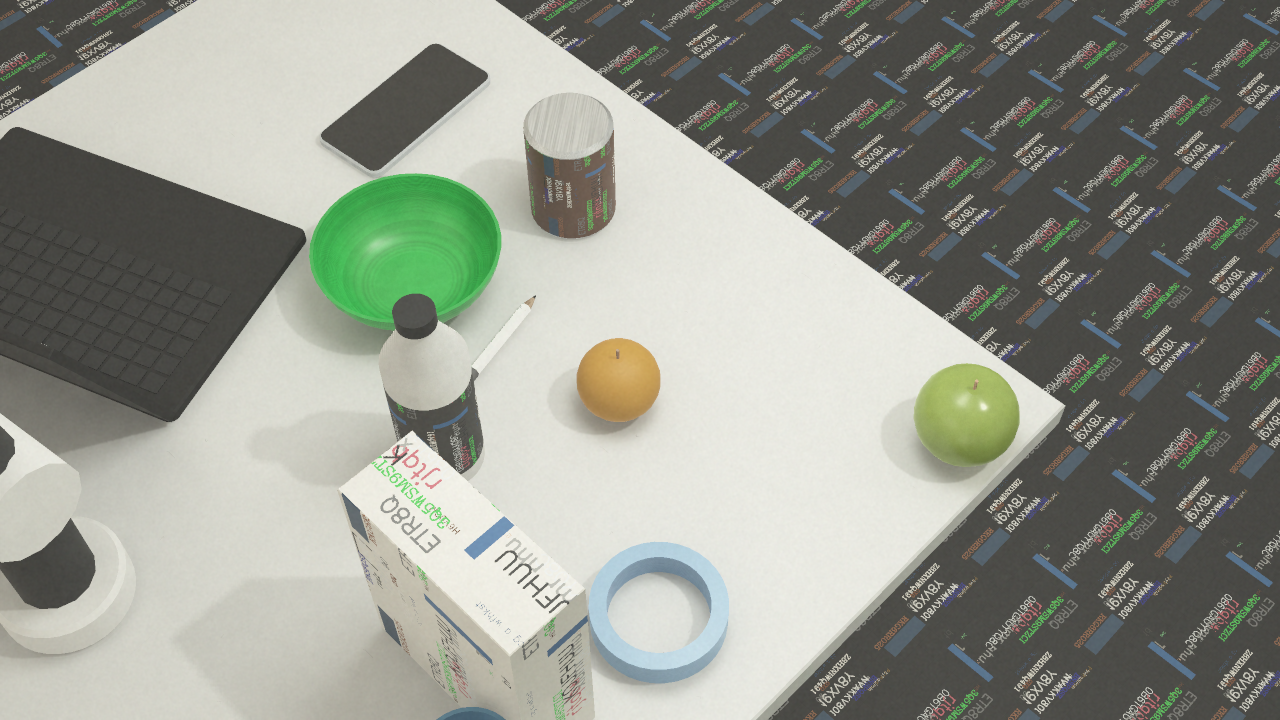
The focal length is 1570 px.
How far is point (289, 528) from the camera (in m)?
1.20
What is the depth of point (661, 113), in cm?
254.1
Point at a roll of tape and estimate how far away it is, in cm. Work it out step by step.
Position in the image: (666, 563)
Edges: (659, 542), (659, 682)
Span in the image = 682 - 542 = 140 px
Real span: about 10.4 cm
Distance = focal length * real span / span in the image = 1570 * 10.4 / 140 = 116.6 cm
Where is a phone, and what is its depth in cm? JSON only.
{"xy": [404, 110], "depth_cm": 143.4}
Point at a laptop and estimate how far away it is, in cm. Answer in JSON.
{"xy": [125, 273], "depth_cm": 132.3}
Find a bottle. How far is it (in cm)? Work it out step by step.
Position in the image: (432, 385)
Edges: (386, 396), (473, 381)
Span in the image = sqrt((473 - 386)^2 + (396 - 381)^2) = 88 px
Real span: about 6.3 cm
Distance = focal length * real span / span in the image = 1570 * 6.3 / 88 = 112.4 cm
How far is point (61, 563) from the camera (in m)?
1.09
